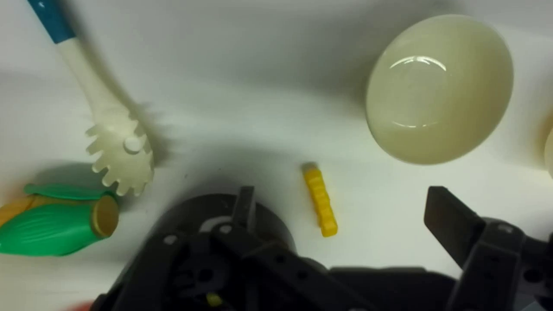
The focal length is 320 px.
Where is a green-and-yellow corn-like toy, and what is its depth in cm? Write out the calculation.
Location: (52, 228)
Edges: (60, 184), (60, 256)
Size in the image = 256 - 184 = 72 px
Real size ~ 4.3 cm
Depth = focal length * real size / size in the image = 320 * 4.3 / 72 = 19.1 cm
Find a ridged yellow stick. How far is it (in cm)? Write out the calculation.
Location: (321, 201)
Edges: (310, 166), (331, 235)
Size in the image = sqrt((331 - 310)**2 + (235 - 166)**2) = 72 px
Real size ~ 5.4 cm
Depth = focal length * real size / size in the image = 320 * 5.4 / 72 = 24.0 cm
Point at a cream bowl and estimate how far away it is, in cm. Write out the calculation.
Location: (441, 90)
Edges: (381, 54), (497, 126)
Size in the image = sqrt((497 - 381)**2 + (126 - 54)**2) = 137 px
Real size ~ 8.2 cm
Depth = focal length * real size / size in the image = 320 * 8.2 / 137 = 19.2 cm
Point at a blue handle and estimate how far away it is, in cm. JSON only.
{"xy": [52, 20], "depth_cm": 17.0}
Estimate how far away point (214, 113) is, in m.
0.21
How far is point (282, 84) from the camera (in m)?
0.20
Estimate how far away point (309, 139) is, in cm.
21.6
